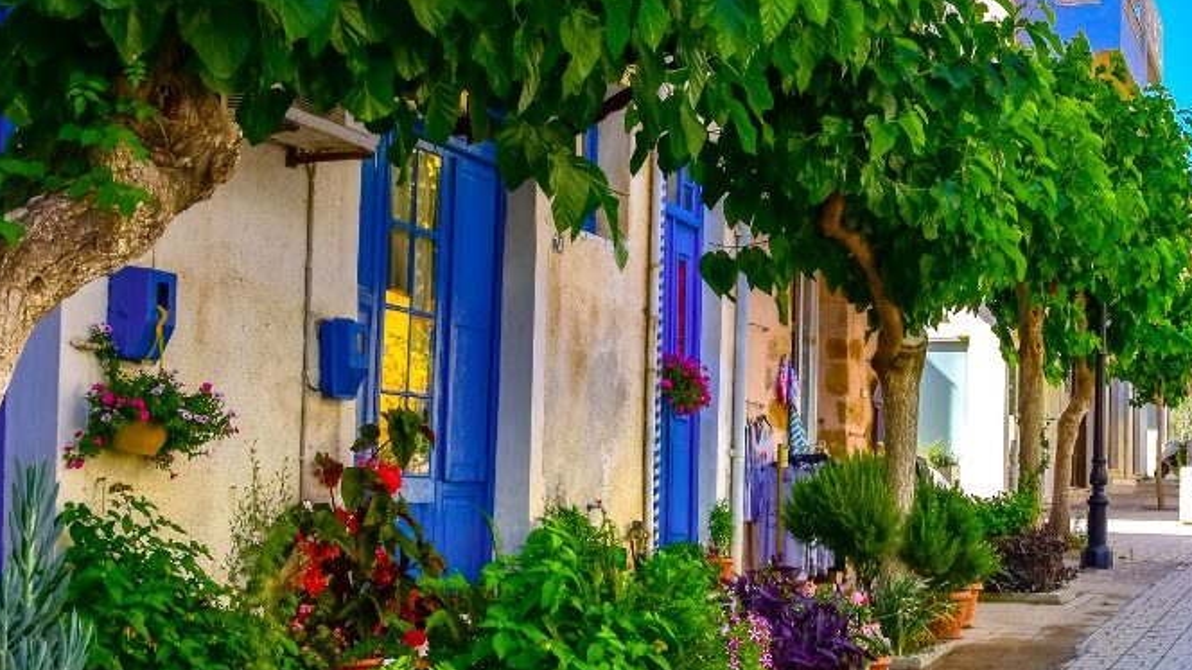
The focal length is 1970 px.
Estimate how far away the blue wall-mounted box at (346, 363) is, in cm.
773.8
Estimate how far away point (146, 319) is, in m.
6.42
